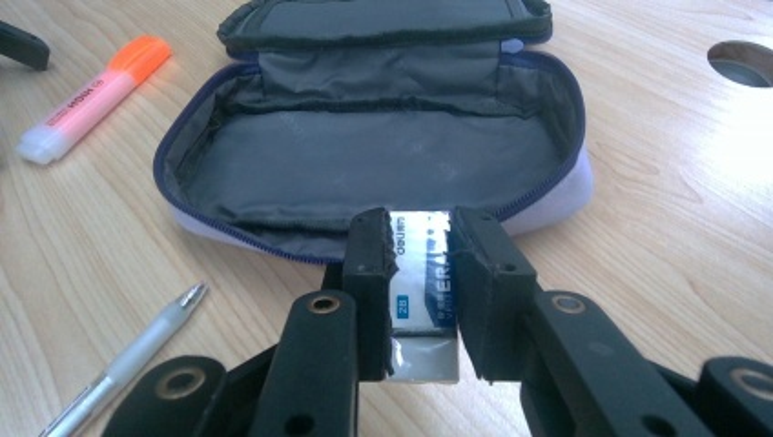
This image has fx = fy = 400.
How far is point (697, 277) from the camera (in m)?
0.190
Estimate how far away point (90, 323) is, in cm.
19.1
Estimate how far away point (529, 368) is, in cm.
7.5
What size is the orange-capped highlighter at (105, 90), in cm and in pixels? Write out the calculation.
True span ≈ 12.1 cm
Opposite edges: (27, 159), (163, 40)
Apparent span = √((163 - 27)² + (159 - 40)²) = 181 px
